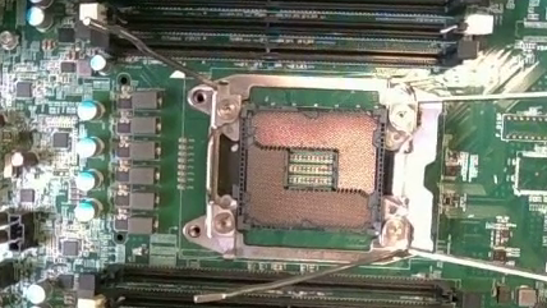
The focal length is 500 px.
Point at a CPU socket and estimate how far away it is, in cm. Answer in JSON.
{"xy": [320, 160], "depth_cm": 20.8}
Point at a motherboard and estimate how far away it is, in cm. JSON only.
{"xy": [399, 115], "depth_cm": 20.3}
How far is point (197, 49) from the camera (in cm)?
20.7
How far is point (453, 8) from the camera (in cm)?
19.5
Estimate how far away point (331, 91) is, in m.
0.21
